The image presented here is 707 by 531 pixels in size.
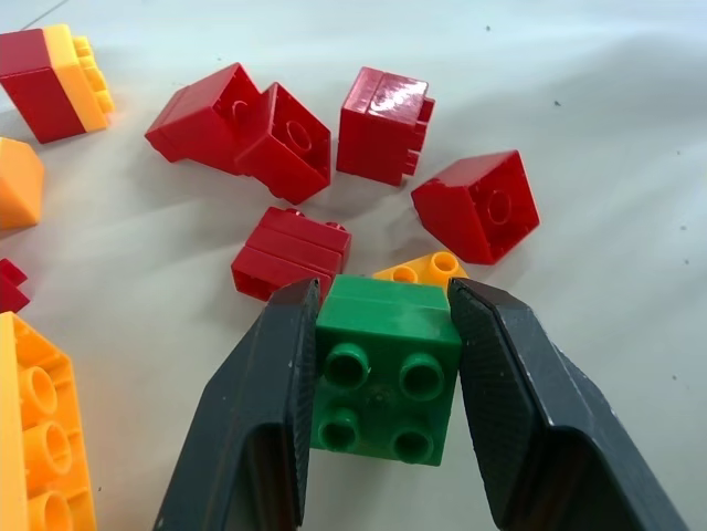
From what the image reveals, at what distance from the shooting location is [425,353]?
3.30 inches

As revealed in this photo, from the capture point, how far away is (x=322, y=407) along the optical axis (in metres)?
0.088

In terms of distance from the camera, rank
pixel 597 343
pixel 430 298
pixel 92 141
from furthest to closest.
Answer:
pixel 92 141 → pixel 597 343 → pixel 430 298

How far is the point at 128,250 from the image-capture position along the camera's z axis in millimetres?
159

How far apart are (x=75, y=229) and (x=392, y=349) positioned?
14.2 cm

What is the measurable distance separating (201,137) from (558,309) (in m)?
0.148

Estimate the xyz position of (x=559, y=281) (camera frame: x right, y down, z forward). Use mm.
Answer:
(72, 5, 151)

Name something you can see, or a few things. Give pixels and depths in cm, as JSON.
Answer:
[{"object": "green block", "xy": [386, 370], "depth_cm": 8.5}]

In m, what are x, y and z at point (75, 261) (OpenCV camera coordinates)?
(-0.100, -0.002, 0.156)

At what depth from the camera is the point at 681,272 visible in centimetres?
15.6

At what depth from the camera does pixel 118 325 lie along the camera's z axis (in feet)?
0.459

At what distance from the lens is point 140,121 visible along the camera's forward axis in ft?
0.656

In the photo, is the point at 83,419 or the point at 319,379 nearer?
the point at 319,379

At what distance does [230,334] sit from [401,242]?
0.232 ft

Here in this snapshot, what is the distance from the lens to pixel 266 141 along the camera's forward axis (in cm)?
15.1

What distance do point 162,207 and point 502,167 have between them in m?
0.129

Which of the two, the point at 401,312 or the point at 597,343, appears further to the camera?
the point at 597,343

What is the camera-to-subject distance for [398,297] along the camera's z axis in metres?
0.101
